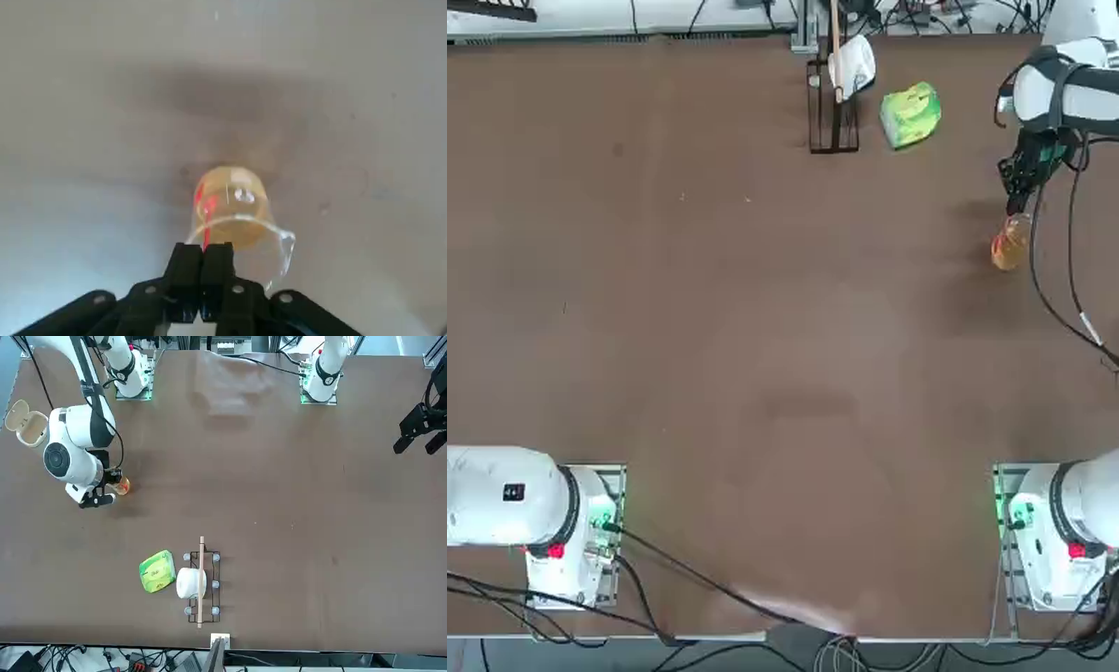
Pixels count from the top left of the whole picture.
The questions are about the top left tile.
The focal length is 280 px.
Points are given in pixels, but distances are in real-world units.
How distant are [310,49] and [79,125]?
0.698 feet

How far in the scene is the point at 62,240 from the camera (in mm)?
310

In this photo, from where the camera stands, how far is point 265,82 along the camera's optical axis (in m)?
0.241

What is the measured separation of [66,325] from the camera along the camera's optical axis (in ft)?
0.278

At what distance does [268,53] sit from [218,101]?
0.187 feet

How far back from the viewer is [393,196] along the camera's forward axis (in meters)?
0.290

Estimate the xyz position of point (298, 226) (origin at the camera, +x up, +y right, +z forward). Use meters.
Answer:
(-0.063, 0.081, 0.305)

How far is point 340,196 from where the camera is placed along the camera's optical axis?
0.290 metres

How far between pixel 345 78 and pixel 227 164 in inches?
5.07

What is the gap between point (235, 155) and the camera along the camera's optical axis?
26.9cm

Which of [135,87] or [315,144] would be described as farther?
[315,144]

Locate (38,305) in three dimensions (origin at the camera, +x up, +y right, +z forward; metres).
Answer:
(-0.175, -0.234, 0.353)

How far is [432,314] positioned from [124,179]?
16.58 inches

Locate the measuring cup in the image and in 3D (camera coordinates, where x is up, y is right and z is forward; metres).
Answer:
(234, 210), at (-0.031, 0.008, 0.210)

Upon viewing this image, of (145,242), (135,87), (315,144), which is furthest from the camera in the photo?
(145,242)

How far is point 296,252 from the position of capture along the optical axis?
32.0 centimetres

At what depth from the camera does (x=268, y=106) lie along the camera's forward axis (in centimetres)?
25.0

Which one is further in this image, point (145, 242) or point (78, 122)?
point (145, 242)
